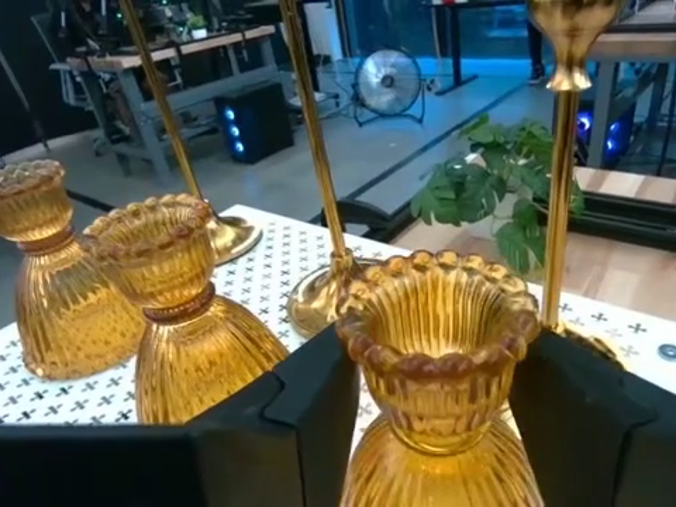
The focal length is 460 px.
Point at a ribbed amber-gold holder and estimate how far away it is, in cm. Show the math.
Location: (80, 324)
Opposite edges: (14, 165), (95, 372)
Size in the image = sqrt((95 - 14)^2 + (372 - 165)^2) = 222 px
Actual size ≈ 10.4 cm
Distance = focal length * actual size / size in the image = 460 * 10.4 / 222 = 21.5 cm
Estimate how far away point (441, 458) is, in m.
0.098
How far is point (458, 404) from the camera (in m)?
0.084
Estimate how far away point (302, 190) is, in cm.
291.8
